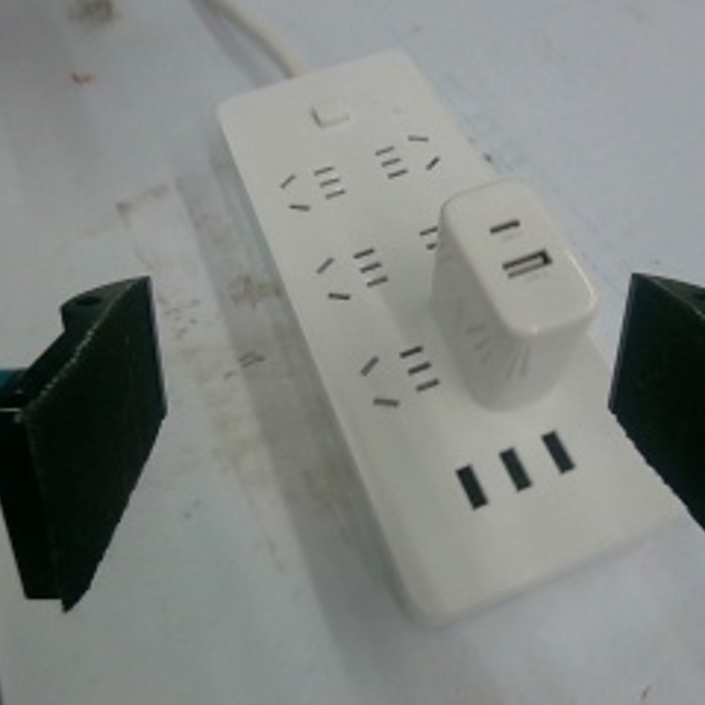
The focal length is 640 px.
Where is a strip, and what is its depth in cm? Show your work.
Position in the image: (421, 321)
Edge pixels: (318, 368), (577, 264)
Size in the image = sqrt((577 - 318)^2 + (368 - 264)^2) = 279 px
Real size: about 8.4 cm
Depth = focal length * real size / size in the image = 640 * 8.4 / 279 = 19.3 cm
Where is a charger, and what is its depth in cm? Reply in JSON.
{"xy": [509, 301], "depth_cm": 16.5}
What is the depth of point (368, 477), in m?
0.187
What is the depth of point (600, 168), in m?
0.274
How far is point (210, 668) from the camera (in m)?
0.193
